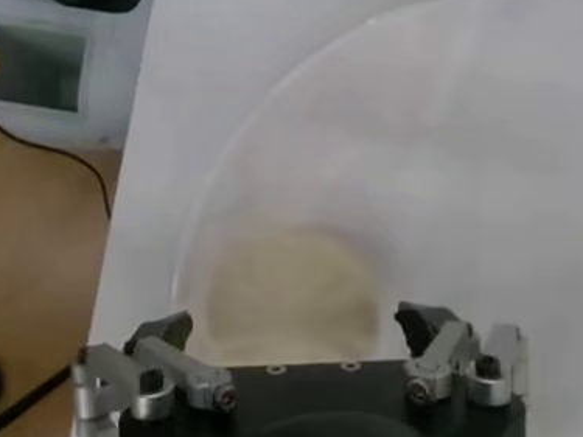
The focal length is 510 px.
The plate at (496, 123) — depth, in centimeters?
25.1 cm

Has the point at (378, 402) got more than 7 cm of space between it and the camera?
Yes

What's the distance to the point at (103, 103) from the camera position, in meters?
0.782 m

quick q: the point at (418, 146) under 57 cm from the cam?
Yes

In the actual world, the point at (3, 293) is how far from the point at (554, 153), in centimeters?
107.5 cm

